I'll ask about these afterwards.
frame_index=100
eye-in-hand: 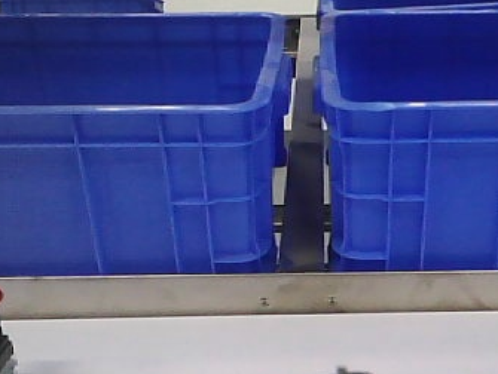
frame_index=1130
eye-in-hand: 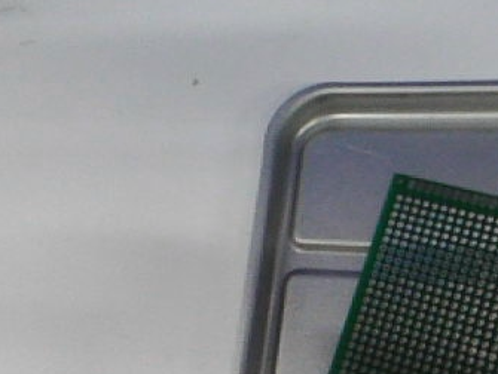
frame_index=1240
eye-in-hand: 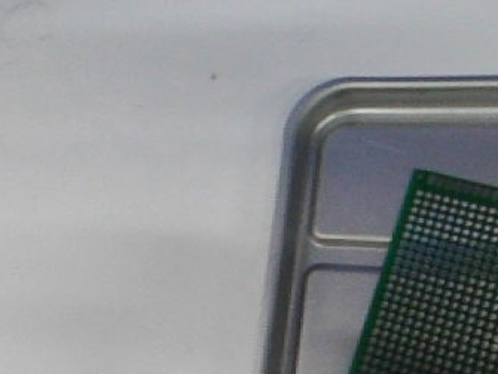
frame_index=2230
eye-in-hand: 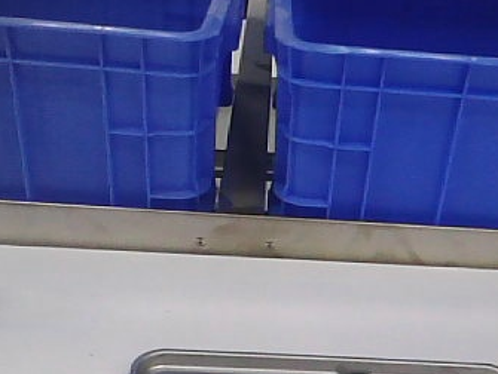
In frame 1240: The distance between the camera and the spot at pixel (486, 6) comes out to 22.6 cm.
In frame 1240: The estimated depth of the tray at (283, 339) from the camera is 20.2 cm.
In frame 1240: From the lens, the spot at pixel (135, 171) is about 24.1 cm away.
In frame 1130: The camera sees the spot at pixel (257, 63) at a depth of 24.2 cm.
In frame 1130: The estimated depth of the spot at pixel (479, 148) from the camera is 20.7 cm.
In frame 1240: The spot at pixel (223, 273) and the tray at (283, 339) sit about 2.9 cm from each other.
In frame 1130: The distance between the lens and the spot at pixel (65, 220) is 24.0 cm.
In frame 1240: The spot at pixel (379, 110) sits 21.9 cm from the camera.
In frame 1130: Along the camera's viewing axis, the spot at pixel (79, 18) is 27.0 cm out.
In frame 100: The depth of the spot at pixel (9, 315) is 63.5 cm.
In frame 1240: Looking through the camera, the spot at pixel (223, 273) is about 21.9 cm away.
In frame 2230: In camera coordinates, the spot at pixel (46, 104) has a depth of 57.3 cm.
